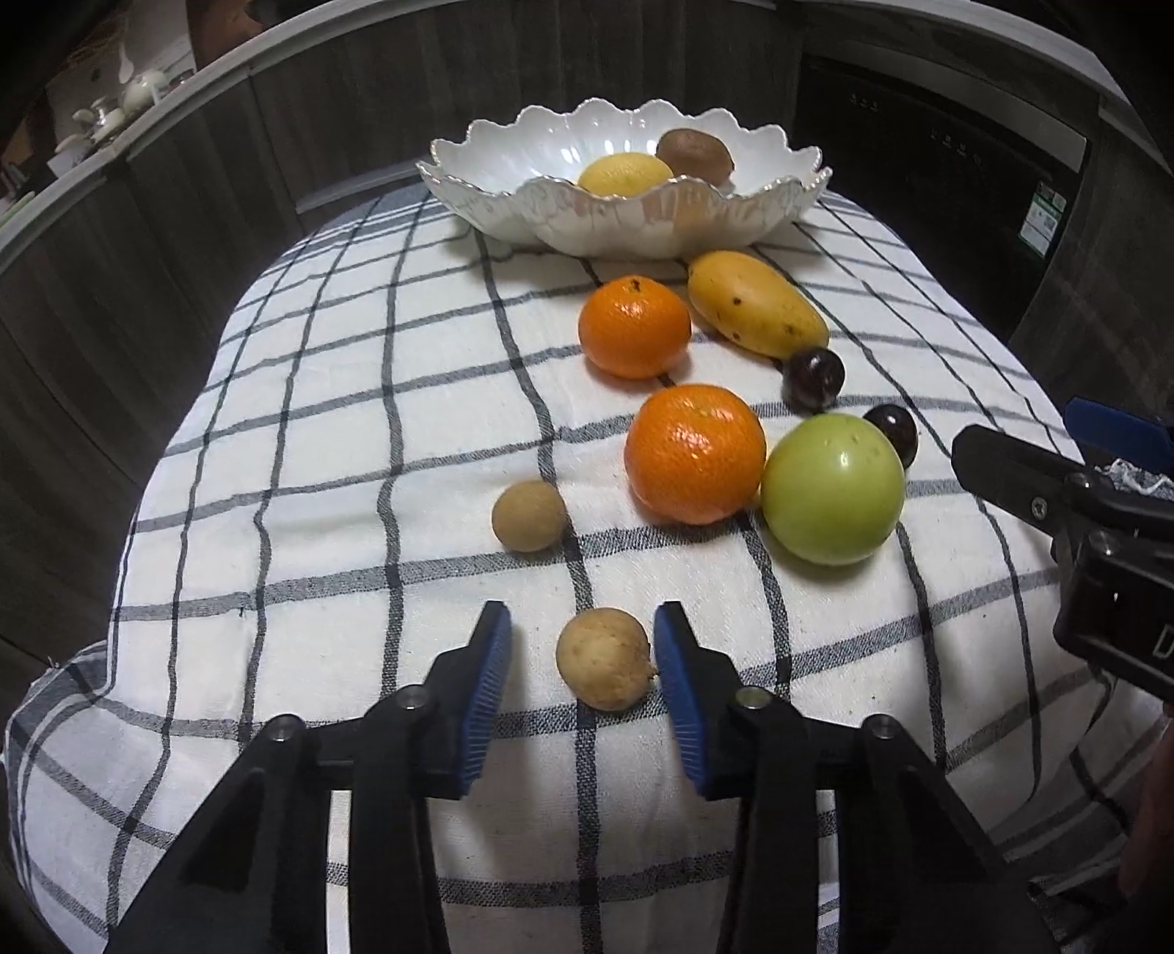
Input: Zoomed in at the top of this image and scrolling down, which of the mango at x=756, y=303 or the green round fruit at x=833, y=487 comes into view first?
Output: The mango.
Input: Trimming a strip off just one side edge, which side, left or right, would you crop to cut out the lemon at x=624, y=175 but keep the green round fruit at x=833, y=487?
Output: Left.
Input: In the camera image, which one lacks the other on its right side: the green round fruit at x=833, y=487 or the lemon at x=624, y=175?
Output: The green round fruit.
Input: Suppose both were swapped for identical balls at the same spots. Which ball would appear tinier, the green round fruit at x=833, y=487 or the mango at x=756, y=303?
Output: The mango.
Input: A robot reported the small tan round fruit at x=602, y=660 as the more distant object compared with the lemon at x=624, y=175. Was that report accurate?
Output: No.
